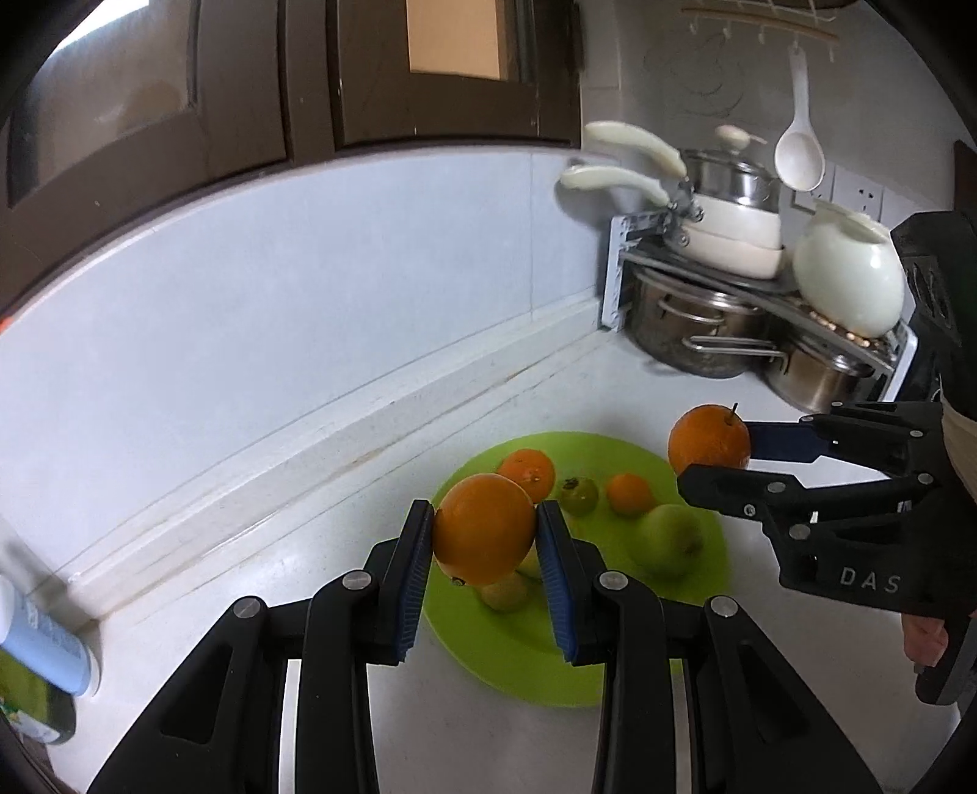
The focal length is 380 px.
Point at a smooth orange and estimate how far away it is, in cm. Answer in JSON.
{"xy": [483, 533], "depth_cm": 10.3}
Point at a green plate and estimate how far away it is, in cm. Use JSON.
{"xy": [510, 651], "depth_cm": 18.7}
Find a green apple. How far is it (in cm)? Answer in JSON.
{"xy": [666, 541], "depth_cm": 20.4}
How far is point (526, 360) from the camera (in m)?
0.435
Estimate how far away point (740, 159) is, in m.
0.294
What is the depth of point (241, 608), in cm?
5.9
